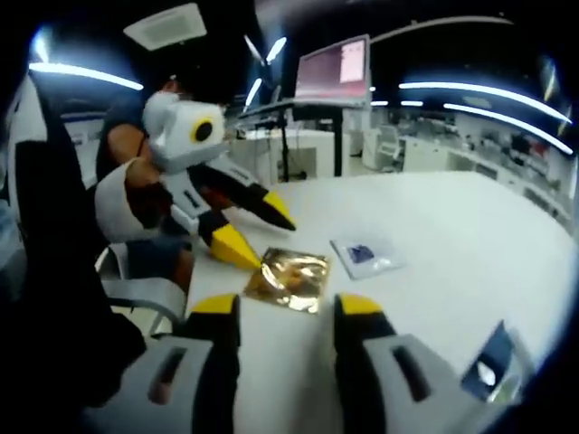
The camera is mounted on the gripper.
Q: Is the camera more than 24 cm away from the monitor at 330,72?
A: Yes
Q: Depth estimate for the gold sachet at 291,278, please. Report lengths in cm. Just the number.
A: 15.1
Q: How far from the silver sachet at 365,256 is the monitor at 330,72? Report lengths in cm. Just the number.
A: 60.1
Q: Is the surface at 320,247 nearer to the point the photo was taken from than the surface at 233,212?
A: Yes
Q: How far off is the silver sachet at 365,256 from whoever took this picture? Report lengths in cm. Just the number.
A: 16.9
